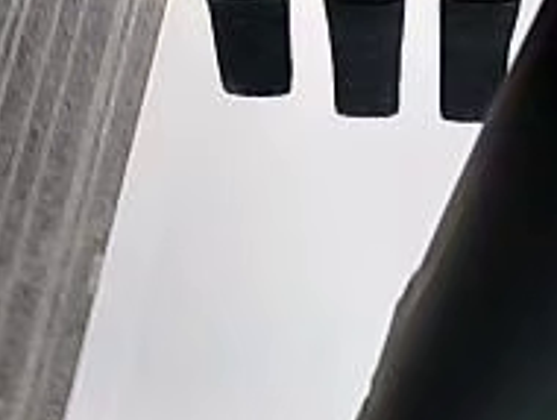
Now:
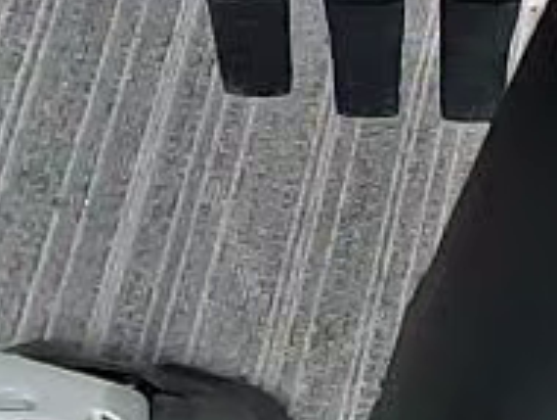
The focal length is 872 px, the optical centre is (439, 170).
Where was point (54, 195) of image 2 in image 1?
out of view
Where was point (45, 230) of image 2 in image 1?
out of view
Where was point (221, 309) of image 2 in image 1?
out of view
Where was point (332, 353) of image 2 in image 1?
out of view
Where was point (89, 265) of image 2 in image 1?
out of view
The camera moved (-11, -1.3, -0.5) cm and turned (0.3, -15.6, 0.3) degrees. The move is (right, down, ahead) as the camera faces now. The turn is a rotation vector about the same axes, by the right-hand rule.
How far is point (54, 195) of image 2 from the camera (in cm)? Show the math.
Match in image 1: out of view, so can't triangulate
Depth by eye: about 57.3 cm
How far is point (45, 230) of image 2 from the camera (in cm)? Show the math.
Match in image 1: out of view, so can't triangulate
Depth by eye: about 56.8 cm
